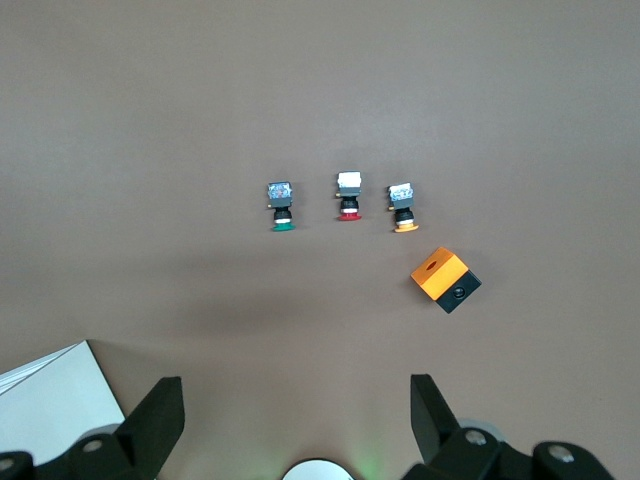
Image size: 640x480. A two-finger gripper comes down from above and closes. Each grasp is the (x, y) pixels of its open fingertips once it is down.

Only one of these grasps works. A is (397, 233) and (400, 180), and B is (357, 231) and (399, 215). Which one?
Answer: A

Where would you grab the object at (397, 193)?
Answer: [[386, 210], [416, 204]]

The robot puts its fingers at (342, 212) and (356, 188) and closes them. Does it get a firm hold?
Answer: No

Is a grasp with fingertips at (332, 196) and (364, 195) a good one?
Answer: Yes

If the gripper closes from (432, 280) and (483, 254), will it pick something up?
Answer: No

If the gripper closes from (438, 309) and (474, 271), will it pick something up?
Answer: Yes

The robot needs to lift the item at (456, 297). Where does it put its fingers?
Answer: [[431, 304], [465, 261]]

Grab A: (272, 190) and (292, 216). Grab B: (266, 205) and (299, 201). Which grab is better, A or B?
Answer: B

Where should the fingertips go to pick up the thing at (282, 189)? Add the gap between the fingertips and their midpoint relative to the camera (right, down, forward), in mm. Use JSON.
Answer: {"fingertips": [[266, 206], [298, 205]], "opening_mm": 54, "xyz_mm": [-66, -59, 646]}

